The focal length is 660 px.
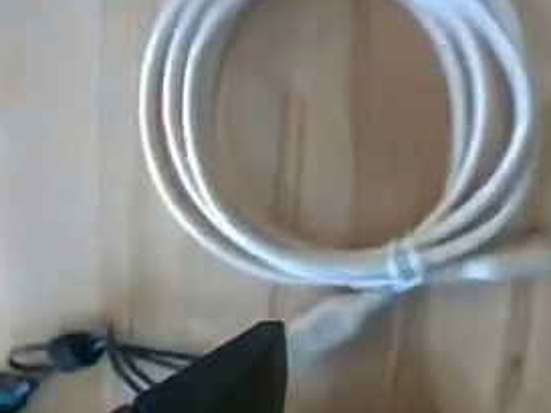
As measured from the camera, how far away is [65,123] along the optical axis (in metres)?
0.30

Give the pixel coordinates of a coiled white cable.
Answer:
[344,123]

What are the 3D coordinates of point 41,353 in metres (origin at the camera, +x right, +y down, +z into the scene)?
(-0.106, 0.069, 0.318)

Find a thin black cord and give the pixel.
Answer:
[57,363]

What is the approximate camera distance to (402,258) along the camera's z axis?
0.807 ft

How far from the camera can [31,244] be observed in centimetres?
31.3

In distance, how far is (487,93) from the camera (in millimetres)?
241

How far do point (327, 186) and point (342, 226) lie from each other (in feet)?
0.06

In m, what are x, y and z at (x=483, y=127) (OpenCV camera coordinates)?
(0.079, -0.030, 0.242)

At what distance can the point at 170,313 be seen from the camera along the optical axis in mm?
299

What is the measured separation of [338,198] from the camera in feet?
0.89

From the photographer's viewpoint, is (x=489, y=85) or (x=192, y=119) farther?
(x=192, y=119)

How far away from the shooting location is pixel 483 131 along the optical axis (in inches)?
9.55

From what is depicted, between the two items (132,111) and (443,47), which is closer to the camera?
(443,47)

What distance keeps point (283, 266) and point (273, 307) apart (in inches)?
1.24

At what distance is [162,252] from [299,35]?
11.0 centimetres

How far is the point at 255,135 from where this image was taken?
0.28m

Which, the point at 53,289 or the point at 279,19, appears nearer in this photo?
the point at 279,19

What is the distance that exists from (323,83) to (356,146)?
0.093 feet
